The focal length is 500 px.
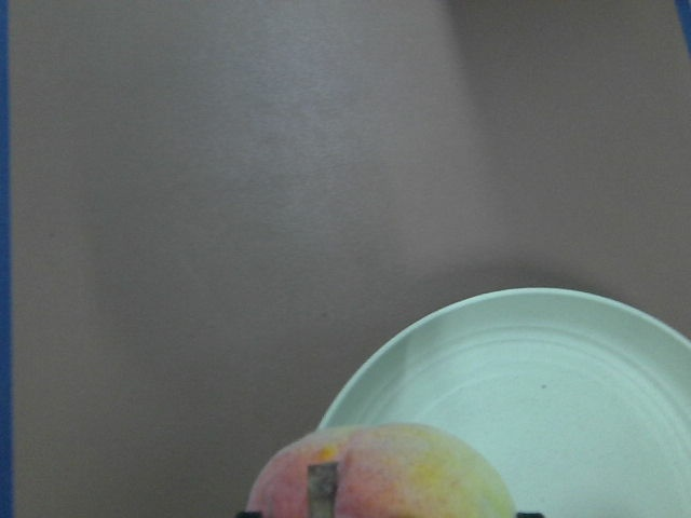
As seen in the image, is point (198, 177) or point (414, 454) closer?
point (414, 454)

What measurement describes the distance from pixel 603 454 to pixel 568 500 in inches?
1.11

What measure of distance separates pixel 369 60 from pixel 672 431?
0.826 feet

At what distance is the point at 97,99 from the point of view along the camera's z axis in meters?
0.271

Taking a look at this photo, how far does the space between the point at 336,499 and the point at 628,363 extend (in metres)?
0.173

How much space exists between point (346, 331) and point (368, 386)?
0.037 meters

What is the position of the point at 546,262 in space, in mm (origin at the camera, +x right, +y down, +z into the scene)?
(109, 3, 269)

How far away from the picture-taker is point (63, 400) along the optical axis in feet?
0.785

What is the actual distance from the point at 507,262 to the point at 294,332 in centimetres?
12.0

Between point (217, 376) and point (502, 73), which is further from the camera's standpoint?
point (502, 73)

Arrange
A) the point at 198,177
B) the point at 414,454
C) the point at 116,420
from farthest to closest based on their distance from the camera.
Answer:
the point at 198,177 → the point at 116,420 → the point at 414,454

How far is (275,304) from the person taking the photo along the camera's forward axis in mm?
255

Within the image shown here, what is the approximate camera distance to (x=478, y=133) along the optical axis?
28.2 cm

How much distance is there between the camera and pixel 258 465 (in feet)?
0.783

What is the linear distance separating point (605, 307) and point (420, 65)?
0.165m

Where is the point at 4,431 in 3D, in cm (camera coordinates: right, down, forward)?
(-16.1, 8.2, 23.5)

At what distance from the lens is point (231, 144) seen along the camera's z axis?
271 mm

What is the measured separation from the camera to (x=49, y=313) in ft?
0.810

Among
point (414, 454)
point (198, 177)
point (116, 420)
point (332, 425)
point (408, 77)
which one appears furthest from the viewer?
point (408, 77)

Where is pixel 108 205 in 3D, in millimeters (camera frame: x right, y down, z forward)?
(-124, -27, 260)

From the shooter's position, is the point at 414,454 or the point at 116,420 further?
the point at 116,420

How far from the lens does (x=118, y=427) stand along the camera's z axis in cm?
23.8

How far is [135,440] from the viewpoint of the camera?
0.238 m
